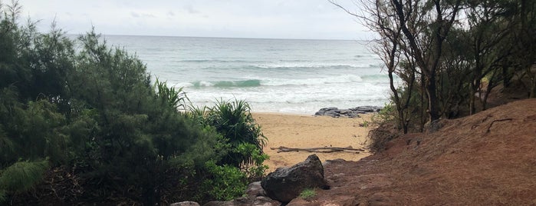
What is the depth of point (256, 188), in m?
6.238
